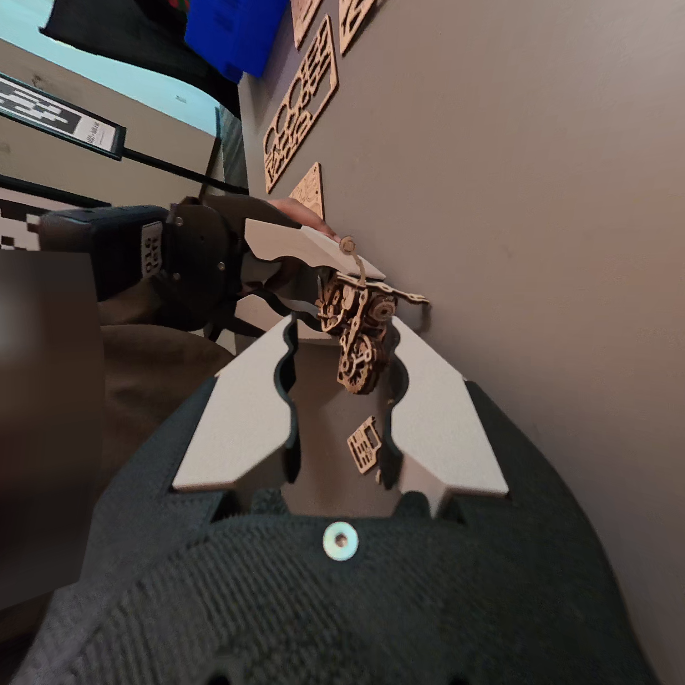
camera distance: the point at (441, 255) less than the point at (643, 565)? no
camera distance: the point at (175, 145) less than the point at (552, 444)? no
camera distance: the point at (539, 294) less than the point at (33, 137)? yes
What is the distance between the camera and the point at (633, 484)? approx. 4.2 in
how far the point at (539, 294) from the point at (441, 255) approx. 2.4 in
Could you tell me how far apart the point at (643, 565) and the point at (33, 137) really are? approx. 177.0 in
